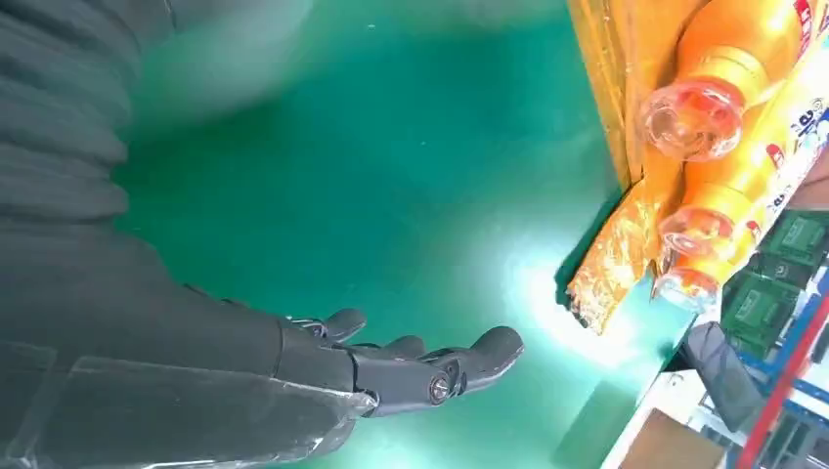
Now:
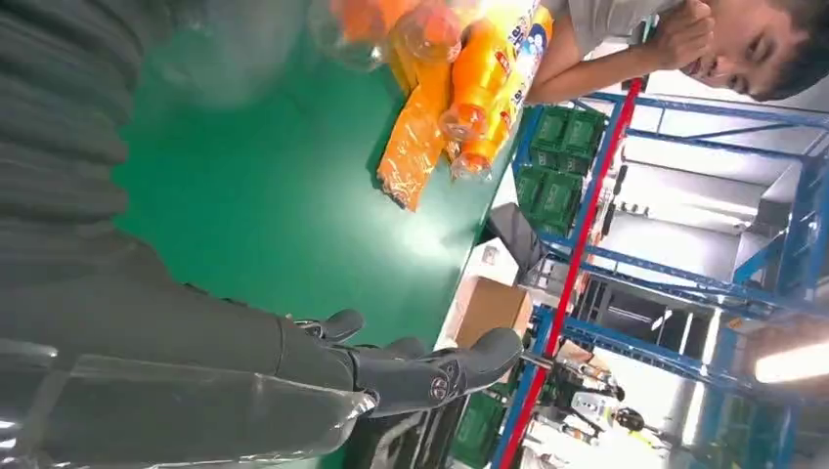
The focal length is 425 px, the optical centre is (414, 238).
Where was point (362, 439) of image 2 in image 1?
out of view
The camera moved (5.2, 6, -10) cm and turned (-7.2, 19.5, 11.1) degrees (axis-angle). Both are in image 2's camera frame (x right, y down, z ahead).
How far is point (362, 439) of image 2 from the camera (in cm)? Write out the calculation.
Same point in image 1: out of view, so can't triangulate
Estimated depth ≈ 65.7 cm
